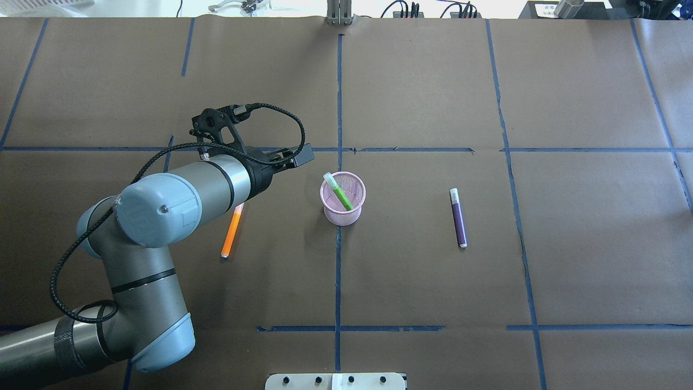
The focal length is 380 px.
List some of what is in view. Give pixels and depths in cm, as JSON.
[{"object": "aluminium frame post", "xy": [339, 12], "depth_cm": 99.2}, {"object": "black power strip", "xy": [404, 12], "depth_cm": 113.3}, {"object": "small metal cup", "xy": [567, 9], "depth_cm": 107.6}]
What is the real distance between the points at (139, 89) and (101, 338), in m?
0.70
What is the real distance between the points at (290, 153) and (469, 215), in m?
0.46
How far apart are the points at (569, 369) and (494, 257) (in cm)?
24.8
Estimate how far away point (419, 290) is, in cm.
78.5
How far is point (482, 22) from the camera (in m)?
1.04
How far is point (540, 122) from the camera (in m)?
0.93
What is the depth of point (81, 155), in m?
0.89
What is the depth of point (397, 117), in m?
0.93
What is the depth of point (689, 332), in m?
0.76
